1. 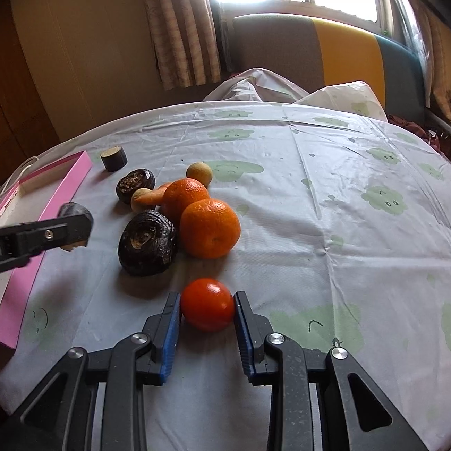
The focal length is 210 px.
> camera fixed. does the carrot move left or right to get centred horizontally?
right
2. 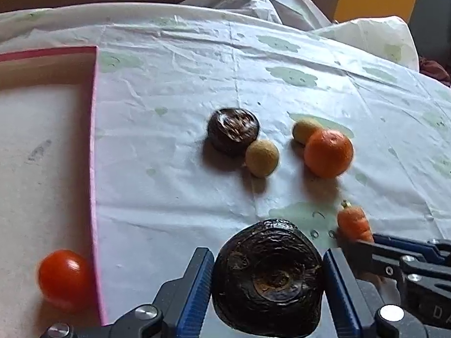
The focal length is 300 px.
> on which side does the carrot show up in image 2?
right
